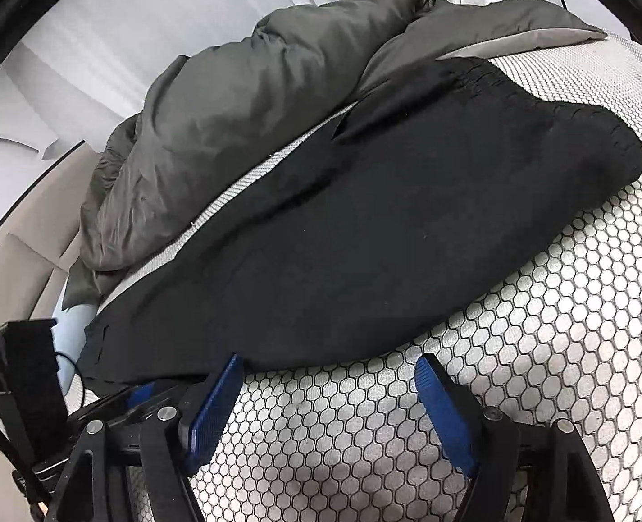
spatial distance the spot at pixel x=242, y=184 to the spot at pixel x=285, y=77 (millimeters): 208
the spot at pixel x=255, y=209 distance from viewpoint (millimeters): 282
true distance the spot at pixel x=256, y=72 to the spot at pixel x=255, y=209 (millimeters): 287
measured depth of the spot at pixel x=164, y=176 (millimeters): 481
the spot at pixel x=275, y=121 depth value (millimeters): 431
Euclidean distance the spot at pixel x=164, y=176 to the spot at pixel x=275, y=121 (millimeters): 253
